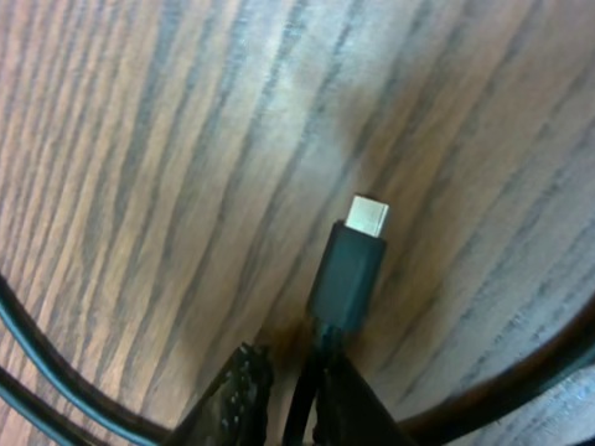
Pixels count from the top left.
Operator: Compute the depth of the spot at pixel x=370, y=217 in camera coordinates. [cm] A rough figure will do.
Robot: The depth is 9 cm.
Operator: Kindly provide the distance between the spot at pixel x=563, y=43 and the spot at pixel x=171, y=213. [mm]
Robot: Best guess: 89 mm.
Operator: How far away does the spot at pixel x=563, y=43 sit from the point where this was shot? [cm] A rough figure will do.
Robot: 7 cm, roughly.
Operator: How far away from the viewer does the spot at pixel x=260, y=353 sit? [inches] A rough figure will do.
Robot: The depth is 4 in.
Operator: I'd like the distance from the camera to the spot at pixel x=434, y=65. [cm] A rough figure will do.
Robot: That's 8 cm.
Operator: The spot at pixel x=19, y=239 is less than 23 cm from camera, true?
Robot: yes
